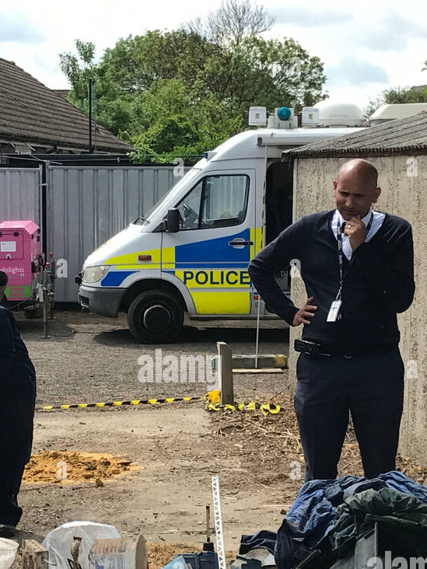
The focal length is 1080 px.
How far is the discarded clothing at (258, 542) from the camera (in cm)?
556.2
